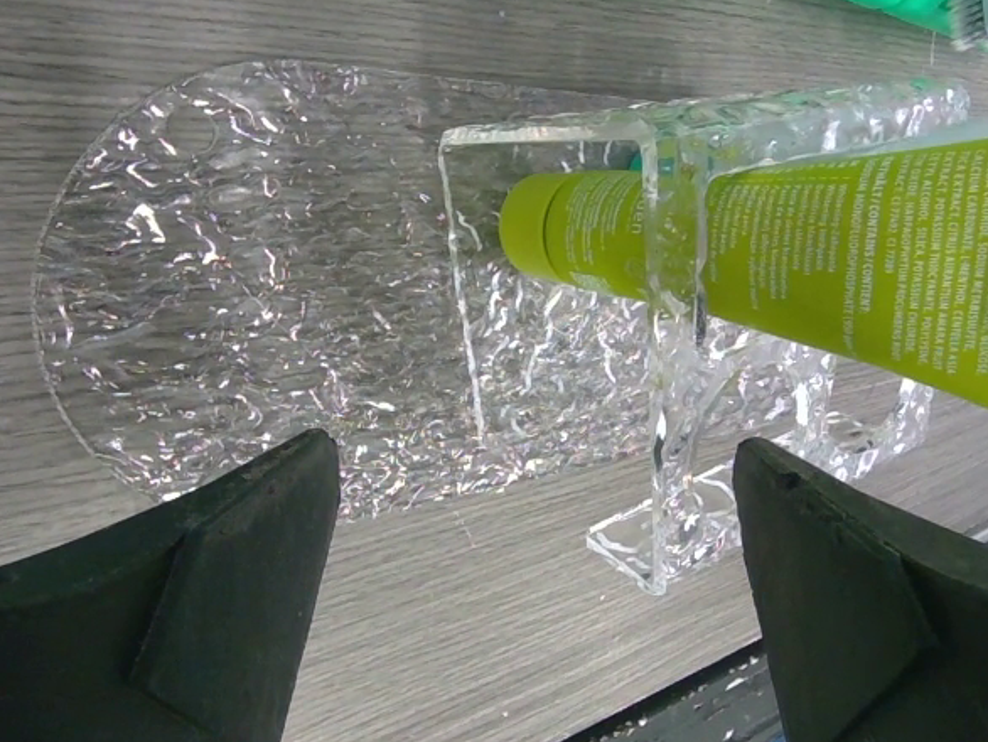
From the end effector fingertips to the yellow-green tube it is 76 millimetres.
